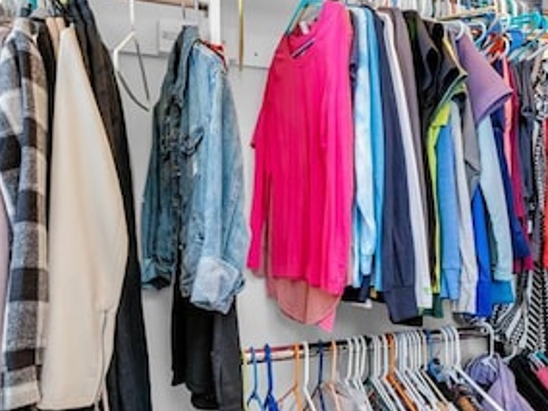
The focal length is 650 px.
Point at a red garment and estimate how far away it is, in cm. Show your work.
Location: (305, 168)
Edge pixels: (298, 319), (325, 2)
Size in the image = √((325 - 298)² + (319 - 2)²) = 318 px
Physical size ≈ 59.6 cm
Distance from the camera = focal length · physical size / size in the image = 650 · 59.6 / 318 = 121.8 cm
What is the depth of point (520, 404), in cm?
143.3
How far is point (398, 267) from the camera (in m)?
1.165
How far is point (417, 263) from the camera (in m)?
1.169
